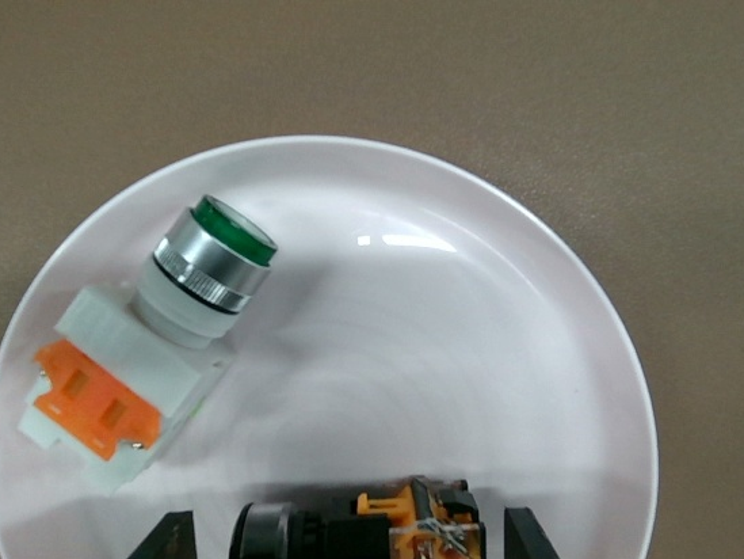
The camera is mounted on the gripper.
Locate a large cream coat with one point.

not in view

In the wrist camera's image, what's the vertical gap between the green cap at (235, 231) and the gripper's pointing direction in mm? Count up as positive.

87

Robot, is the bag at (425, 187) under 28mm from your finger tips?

bag not visible

